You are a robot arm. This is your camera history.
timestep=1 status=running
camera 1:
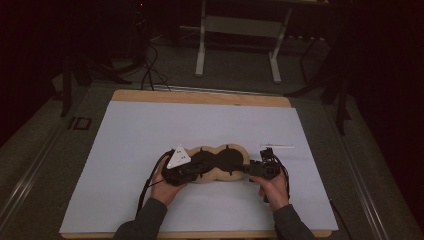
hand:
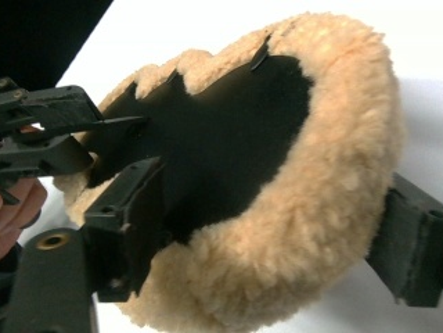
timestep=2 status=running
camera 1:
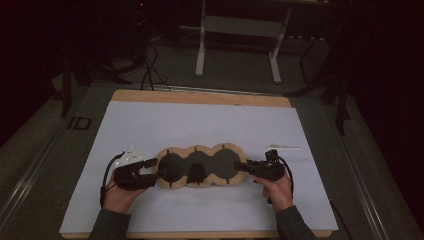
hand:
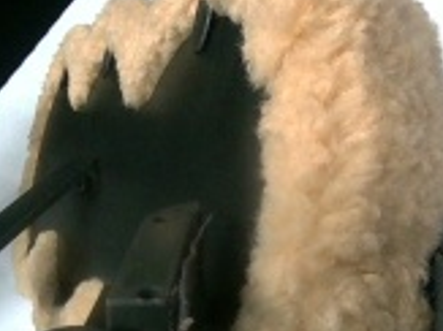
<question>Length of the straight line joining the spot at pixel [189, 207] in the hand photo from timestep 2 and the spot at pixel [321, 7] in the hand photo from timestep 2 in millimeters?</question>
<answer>43 millimetres</answer>
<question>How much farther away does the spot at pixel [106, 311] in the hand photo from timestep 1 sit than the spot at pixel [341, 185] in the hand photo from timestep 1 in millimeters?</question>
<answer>128 millimetres</answer>
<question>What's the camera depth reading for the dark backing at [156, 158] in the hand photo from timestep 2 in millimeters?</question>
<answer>171 millimetres</answer>
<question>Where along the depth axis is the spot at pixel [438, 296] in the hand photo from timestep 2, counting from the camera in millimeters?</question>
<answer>84 millimetres</answer>
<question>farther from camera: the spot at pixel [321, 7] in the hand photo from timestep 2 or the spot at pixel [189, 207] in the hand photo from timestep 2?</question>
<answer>the spot at pixel [189, 207] in the hand photo from timestep 2</answer>
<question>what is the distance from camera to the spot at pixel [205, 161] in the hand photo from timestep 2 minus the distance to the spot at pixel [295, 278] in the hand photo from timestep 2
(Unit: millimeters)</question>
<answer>49 millimetres</answer>
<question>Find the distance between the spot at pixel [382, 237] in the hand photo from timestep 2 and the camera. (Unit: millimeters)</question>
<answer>81 millimetres</answer>
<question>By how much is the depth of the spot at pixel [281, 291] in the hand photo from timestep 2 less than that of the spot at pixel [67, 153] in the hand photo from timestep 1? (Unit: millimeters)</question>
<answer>65 millimetres</answer>
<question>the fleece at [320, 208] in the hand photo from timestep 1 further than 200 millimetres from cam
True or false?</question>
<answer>false</answer>
